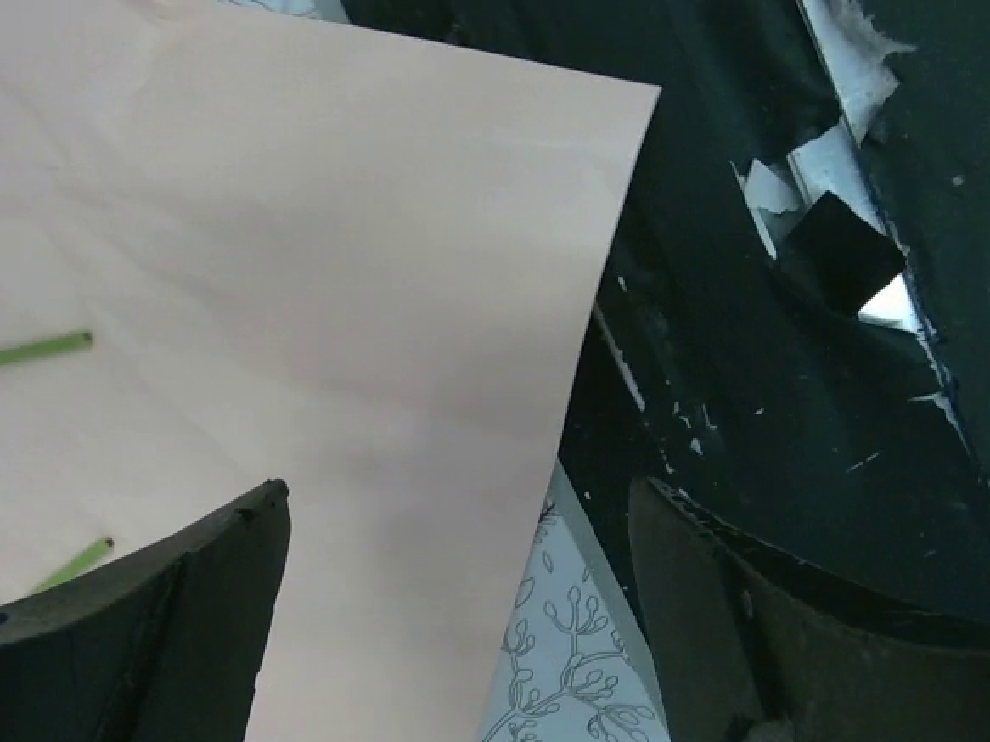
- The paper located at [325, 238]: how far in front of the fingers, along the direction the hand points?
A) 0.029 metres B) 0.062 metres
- B
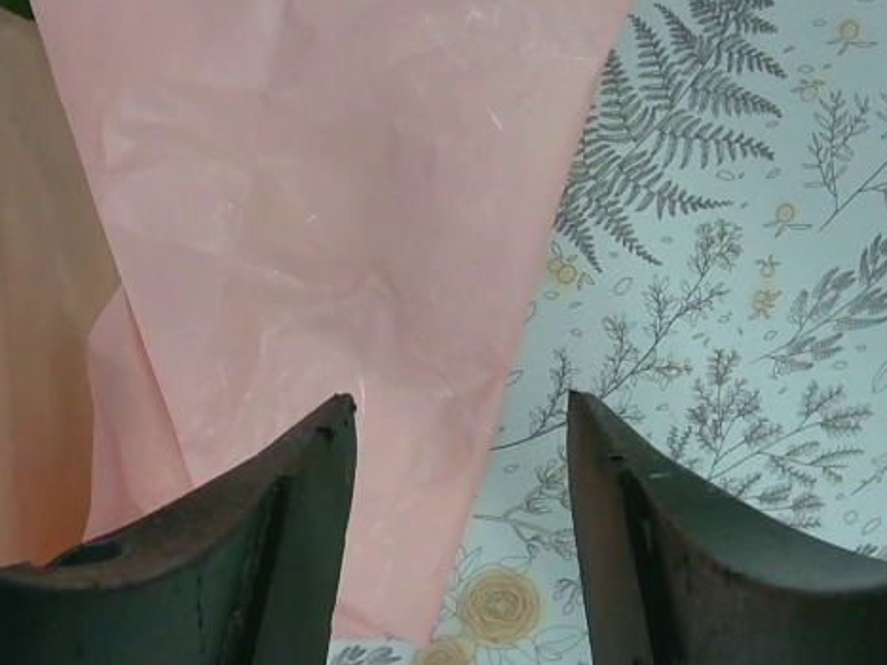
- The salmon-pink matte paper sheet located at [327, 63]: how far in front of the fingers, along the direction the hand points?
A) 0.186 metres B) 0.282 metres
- A
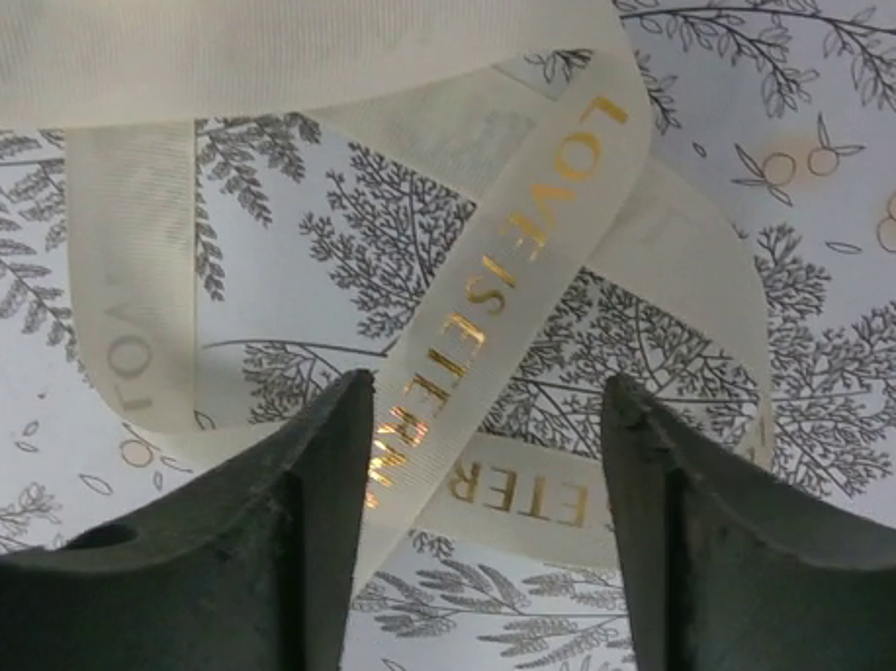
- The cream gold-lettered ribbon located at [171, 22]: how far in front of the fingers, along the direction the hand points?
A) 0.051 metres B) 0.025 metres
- A
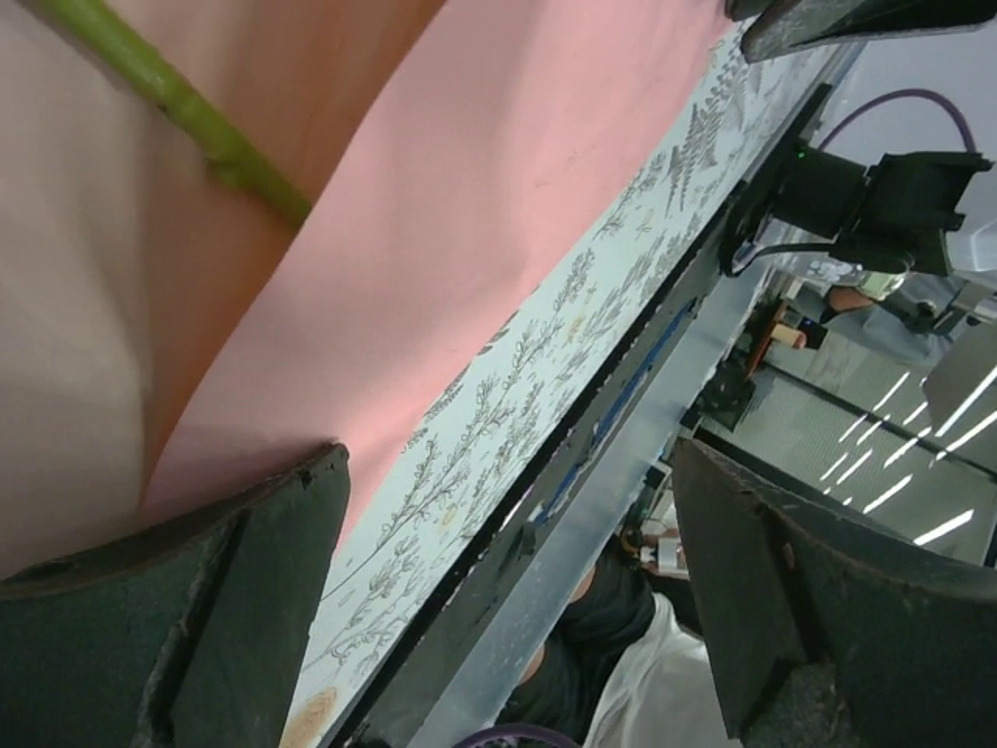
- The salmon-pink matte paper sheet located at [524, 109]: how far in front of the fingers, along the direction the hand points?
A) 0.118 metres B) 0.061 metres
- B
